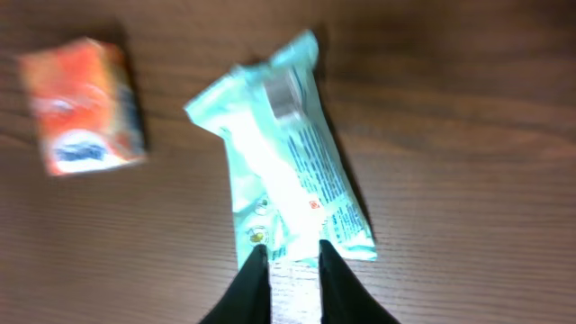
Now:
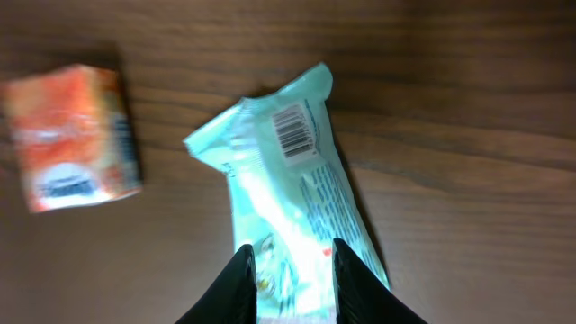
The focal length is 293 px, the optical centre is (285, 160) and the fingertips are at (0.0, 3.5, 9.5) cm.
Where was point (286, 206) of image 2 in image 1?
[278, 165]
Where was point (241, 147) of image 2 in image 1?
[236, 112]
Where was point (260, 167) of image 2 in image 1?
[253, 130]
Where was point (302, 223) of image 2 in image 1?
[292, 178]
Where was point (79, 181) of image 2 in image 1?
[91, 146]
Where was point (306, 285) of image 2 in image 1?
[296, 236]
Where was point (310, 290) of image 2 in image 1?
[299, 240]
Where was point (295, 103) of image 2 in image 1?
[283, 68]
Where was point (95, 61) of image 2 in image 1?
[100, 36]
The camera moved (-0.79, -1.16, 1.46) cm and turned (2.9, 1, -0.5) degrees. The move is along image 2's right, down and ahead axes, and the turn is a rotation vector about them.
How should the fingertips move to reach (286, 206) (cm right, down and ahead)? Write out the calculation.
In image 1: (278, 165)
Lens distortion: small
Corrected for the turn = (278, 165) rotated by (-2.9, -1, 0.5) degrees = (273, 180)
Shift in y = 180 - 206 = -26 px
Pixels from centre = 180 - 160 = 20 px
Depth = (focal length × move down - pixels from centre × move ahead) / shift = (293 × (-1.16) - 20 × 1.46) / (-26) = (-339.88 - 29.2) / (-26) = -369.08 / (-26) = 14.2 cm
Right of the camera = (x - centre x) × depth / focal length = (286 - 285) × 14.2 / 293 = 0.0 cm
Down from the camera = (y - centre y) × depth / focal length = (206 - 160) × 14.2 / 293 = 2.2 cm
Offset = (right, down, depth) - fingertips = (0.0, 2.2, 14.2) - (0.0, 3.5, 9.5) = (0.0, -1.3, 4.7) cm
Would closing now pinch that exact spot? no
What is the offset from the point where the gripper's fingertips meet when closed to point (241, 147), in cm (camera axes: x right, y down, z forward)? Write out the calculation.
In image 1: (236, 112)
Lens distortion: small
Corrected for the turn = (236, 112) rotated by (-2.9, -1, 0.5) degrees = (231, 127)
Shift in y = 127 - 147 = -20 px
Pixels from centre = 127 - 160 = -33 px
Depth = (focal length × move down - pixels from centre × move ahead) / shift = (293 × (-1.16) - (-33) × 1.46) / (-20) = (-339.88 - (-48.18)) / (-20) = -291.7 / (-20) = 14.6 cm
Right of the camera = (x - centre x) × depth / focal length = (241 - 285) × 14.6 / 293 = -2.2 cm
Down from the camera = (y - centre y) × depth / focal length = (147 - 160) × 14.6 / 293 = -0.6 cm
Offset = (right, down, depth) - fingertips = (-2.2, -0.6, 14.6) - (0.0, 3.5, 9.5) = (-2.2, -4.1, 5.1) cm
Would closing now pinch that exact spot? no
